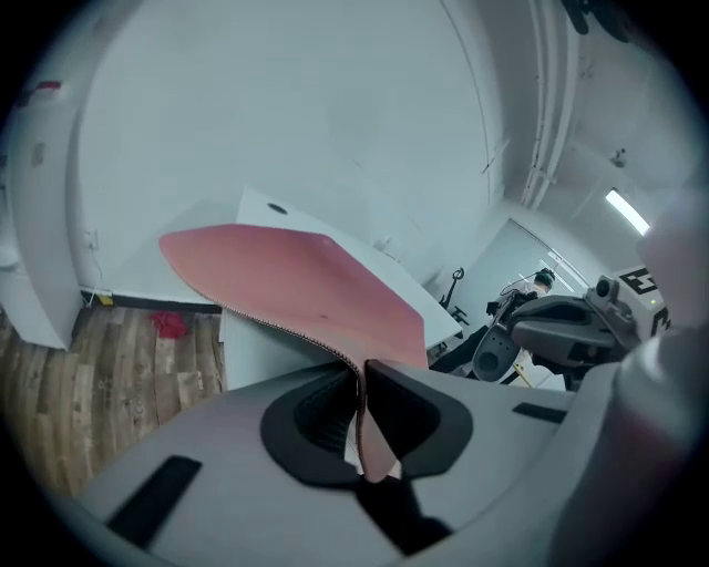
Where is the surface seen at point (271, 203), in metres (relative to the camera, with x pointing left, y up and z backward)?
(0.272, 0.249, -0.478)

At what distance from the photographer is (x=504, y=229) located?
87.50 inches

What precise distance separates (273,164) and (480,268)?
307.7cm

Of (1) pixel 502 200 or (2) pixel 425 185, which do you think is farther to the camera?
(1) pixel 502 200

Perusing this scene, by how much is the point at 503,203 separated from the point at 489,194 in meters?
0.798

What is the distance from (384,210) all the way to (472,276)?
2318 millimetres

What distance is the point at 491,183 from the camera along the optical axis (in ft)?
5.057

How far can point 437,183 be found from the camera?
3.612 feet

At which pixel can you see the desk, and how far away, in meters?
(259, 210), 0.375 meters

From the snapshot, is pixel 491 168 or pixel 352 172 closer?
pixel 352 172

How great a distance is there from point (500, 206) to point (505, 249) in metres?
0.722

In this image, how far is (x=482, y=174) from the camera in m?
1.333

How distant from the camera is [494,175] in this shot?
1470mm

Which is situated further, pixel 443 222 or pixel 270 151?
pixel 443 222

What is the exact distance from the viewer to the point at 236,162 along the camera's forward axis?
1.480ft

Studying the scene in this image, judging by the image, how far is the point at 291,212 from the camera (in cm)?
53.1

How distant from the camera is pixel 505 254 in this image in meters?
2.225

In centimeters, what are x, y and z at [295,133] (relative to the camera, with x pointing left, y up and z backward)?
(23.2, 55.9, -49.1)
